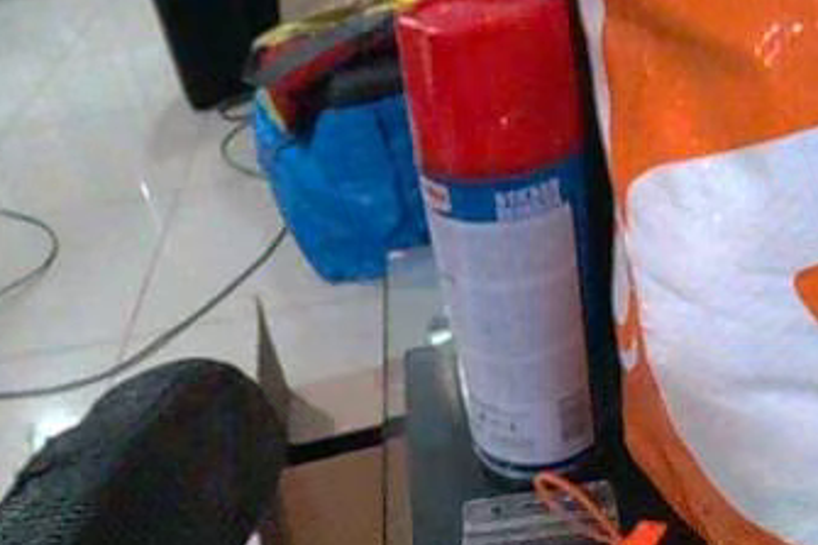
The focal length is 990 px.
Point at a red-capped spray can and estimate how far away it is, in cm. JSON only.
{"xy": [494, 86], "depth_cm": 31.6}
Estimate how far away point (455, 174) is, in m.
0.34
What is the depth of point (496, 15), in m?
0.31
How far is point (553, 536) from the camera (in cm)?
39.3
